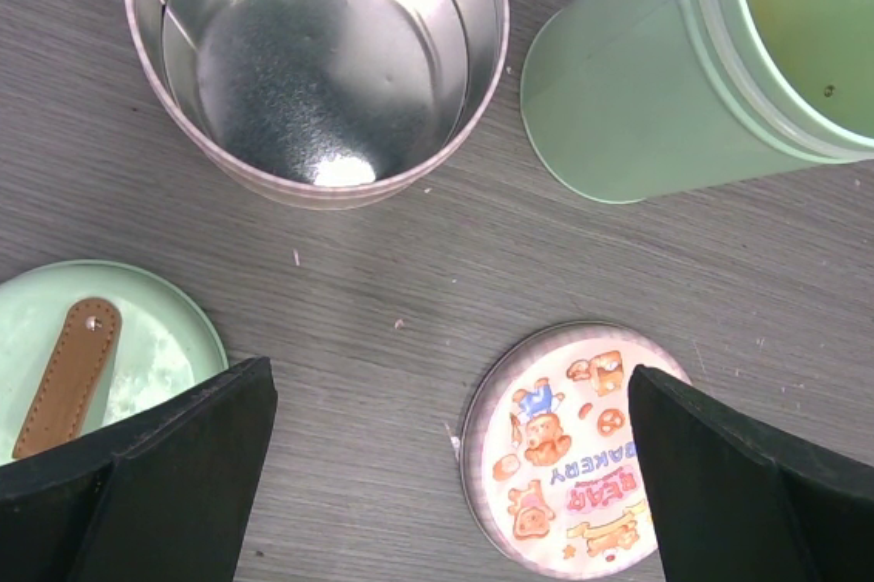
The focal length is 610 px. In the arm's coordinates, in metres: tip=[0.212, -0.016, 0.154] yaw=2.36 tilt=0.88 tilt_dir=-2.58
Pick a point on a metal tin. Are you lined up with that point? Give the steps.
Metal tin: at (326, 62)
Where the gripper would land if lowered vertically: (374, 329)
Error right in the image ≈ -0.023 m
Error up in the image ≈ 0.122 m
Image right, in the arm's axes = (cos(yaw), sin(yaw)) = (cos(2.36), sin(2.36)) = (-0.710, 0.704)
Image up, in the arm's axes = (-sin(yaw), cos(yaw)) = (-0.704, -0.710)
Move = error right · image right + error up · image up = -0.023 · (-0.710, 0.704) + 0.122 · (-0.704, -0.710) = (-0.070, -0.103) m
Target = tip + move = (0.212, -0.016) + (-0.070, -0.103) = (0.142, -0.119) m
Length of the move = √((-0.070)² + (-0.103)²) = 0.125 m
Lined up (within 0.02 m)? 0.125 ≥ 0.02, so no
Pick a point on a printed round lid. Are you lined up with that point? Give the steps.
Printed round lid: at (553, 483)
Where the gripper would land if lowered vertically: (374, 329)
Error right in the image ≈ 0.088 m
Error up in the image ≈ -0.079 m
Image right, in the arm's axes = (cos(yaw), sin(yaw)) = (cos(2.36), sin(2.36)) = (-0.710, 0.704)
Image up, in the arm's axes = (-sin(yaw), cos(yaw)) = (-0.704, -0.710)
Move = error right · image right + error up · image up = 0.088 · (-0.710, 0.704) + (-0.079) · (-0.704, -0.710) = (-0.007, 0.118) m
Target = tip + move = (0.212, -0.016) + (-0.007, 0.118) = (0.205, 0.102) m
Length of the move = √((-0.007)² + 0.118²) = 0.118 m
Lined up (within 0.02 m)? 0.118 ≥ 0.02, so no
